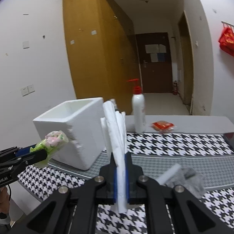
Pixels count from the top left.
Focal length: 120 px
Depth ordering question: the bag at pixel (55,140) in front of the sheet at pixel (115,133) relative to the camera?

no

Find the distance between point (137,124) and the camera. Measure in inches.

about 16.6 in

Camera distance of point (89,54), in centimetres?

about 137.6 cm

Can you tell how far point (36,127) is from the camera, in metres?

about 0.307 m

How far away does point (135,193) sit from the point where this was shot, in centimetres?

about 6.5 cm

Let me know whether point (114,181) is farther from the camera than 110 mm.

no

